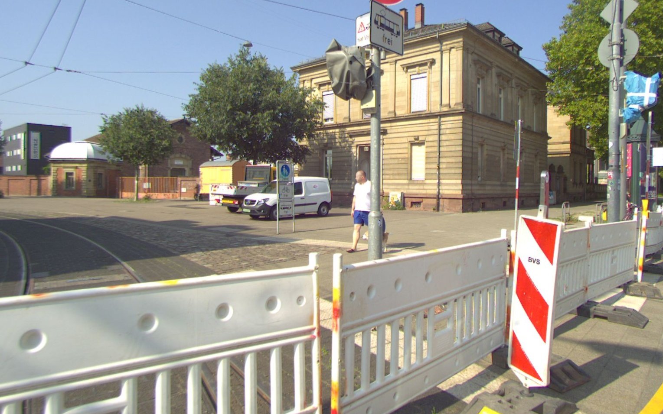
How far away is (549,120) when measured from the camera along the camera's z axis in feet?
135

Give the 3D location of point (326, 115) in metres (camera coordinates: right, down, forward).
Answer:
(-0.34, -6.18, 29.91)

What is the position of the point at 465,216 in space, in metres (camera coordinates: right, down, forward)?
(5.98, 0.42, 19.08)

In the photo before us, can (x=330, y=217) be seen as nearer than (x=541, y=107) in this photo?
Yes

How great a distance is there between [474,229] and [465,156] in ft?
33.4

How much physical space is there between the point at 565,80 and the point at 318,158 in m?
21.1

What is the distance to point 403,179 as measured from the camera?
25513 mm

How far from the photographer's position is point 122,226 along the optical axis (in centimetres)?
1465

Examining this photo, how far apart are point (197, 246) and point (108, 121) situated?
26665mm

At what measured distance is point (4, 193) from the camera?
37301mm

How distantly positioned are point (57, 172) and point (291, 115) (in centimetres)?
2696

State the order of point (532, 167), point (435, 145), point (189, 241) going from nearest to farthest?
1. point (189, 241)
2. point (435, 145)
3. point (532, 167)

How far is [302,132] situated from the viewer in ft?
86.0

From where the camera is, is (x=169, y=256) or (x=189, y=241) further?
(x=189, y=241)

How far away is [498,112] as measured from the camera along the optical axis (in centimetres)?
2645

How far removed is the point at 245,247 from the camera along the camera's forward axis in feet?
31.7

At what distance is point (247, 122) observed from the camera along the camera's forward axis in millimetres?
22818

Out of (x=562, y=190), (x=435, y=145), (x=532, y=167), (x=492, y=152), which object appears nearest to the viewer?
(x=435, y=145)

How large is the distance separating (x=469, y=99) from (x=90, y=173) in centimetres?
3425

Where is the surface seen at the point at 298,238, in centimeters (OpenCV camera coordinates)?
(-86, 80, 1160)

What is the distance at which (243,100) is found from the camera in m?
22.6

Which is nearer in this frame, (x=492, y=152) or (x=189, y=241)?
(x=189, y=241)

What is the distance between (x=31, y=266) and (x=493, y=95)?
24860 millimetres
